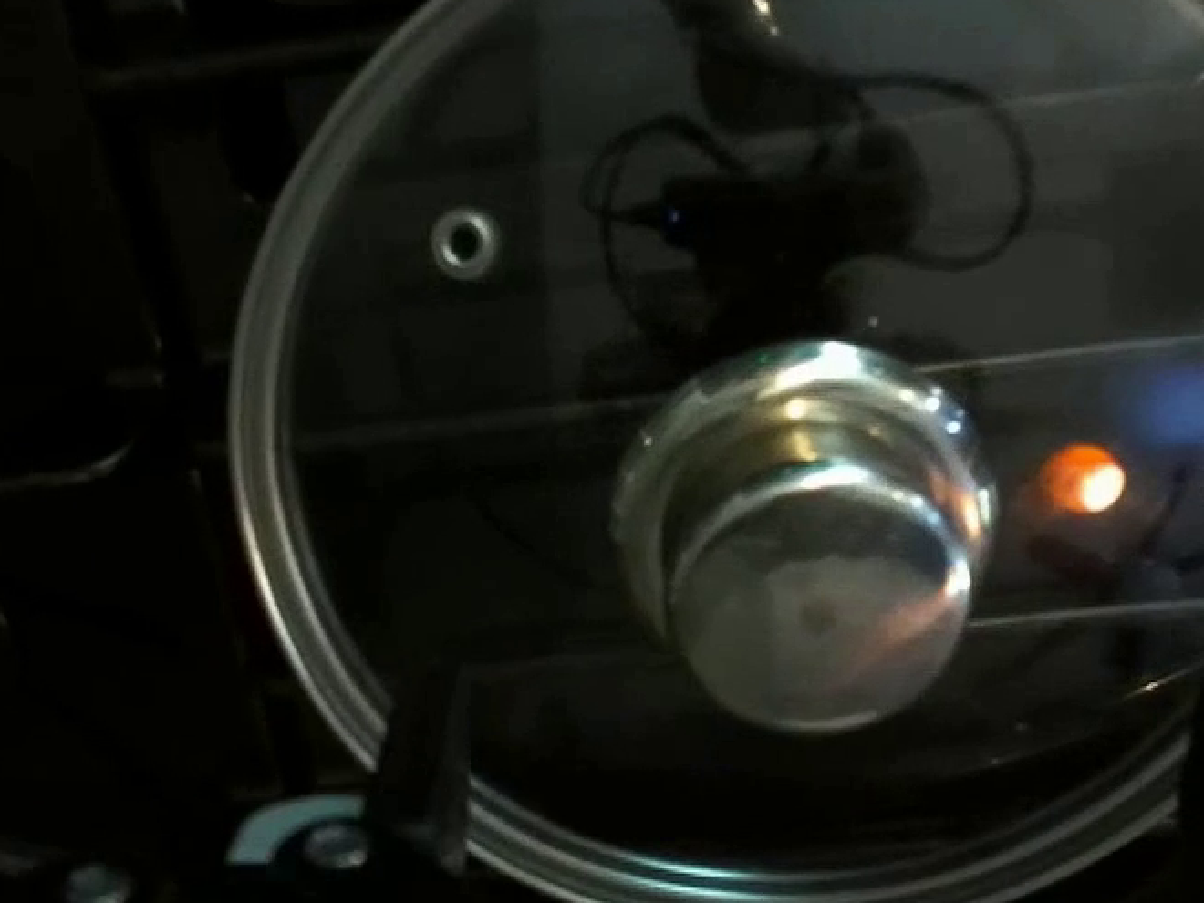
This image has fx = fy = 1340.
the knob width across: 6 cm
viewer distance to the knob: 20 cm
